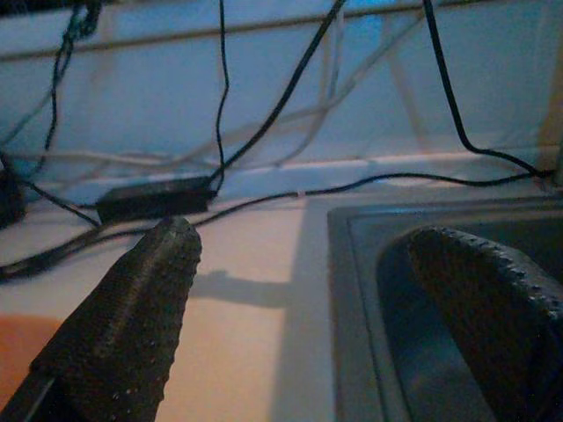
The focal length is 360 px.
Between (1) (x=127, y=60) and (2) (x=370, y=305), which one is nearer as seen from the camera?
(2) (x=370, y=305)

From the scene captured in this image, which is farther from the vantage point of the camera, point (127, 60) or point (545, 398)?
point (127, 60)

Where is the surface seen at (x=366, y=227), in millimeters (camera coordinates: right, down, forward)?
(84, 18, 353)

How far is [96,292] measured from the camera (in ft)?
0.23

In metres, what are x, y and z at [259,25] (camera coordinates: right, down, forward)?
(-0.023, -0.190, 0.369)

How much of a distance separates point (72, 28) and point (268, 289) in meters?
0.28

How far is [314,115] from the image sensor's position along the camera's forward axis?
1.331 feet

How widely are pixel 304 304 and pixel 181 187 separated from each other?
22.9 centimetres

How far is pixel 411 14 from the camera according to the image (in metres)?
0.35

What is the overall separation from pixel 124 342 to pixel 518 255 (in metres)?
0.08

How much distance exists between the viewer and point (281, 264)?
1.016ft

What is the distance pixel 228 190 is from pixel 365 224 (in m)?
0.18

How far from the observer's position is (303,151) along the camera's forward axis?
43.0 centimetres

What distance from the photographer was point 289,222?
37.9cm

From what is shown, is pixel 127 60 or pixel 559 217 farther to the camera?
pixel 127 60

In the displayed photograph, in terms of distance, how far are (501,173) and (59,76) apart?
0.52m

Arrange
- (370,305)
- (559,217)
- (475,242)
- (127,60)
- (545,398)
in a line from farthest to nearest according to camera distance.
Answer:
(127,60)
(559,217)
(370,305)
(475,242)
(545,398)

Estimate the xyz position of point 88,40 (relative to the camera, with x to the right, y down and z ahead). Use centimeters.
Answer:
(-20.9, -18.3, 38.7)

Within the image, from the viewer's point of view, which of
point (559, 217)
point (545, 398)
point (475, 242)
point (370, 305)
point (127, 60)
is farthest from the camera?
point (127, 60)

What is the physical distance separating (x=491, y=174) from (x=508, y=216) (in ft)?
0.26

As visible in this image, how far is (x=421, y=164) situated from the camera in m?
0.42

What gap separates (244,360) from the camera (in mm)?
216

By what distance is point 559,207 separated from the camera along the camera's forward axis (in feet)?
1.15
